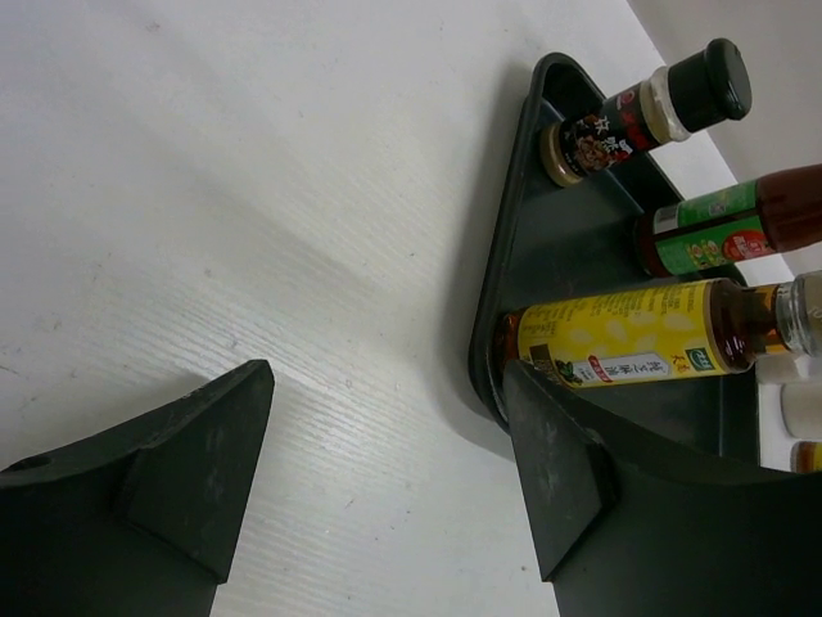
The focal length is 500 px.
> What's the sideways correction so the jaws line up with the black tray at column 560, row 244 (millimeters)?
104 mm right
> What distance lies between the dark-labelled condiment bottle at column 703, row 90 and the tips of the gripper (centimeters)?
21.8 cm
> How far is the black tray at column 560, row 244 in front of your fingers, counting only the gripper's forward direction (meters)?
0.151 m
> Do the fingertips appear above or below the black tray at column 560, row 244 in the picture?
below
